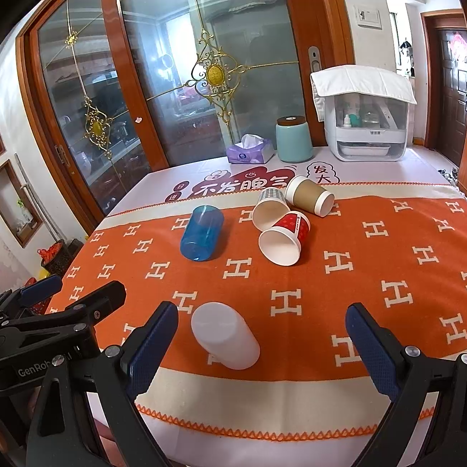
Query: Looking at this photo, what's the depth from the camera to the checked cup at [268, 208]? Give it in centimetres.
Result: Around 41.7 cm.
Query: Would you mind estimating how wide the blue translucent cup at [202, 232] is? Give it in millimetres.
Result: I'd estimate 69 mm.
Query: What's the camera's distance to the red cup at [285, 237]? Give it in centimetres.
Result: I'd say 35.1 cm.
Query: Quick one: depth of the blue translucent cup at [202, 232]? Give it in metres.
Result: About 0.403 m from the camera.
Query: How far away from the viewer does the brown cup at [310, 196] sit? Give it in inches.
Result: Roughly 16.9 in.
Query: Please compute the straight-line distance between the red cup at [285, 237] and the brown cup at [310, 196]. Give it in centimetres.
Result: My estimate is 13.2 cm.
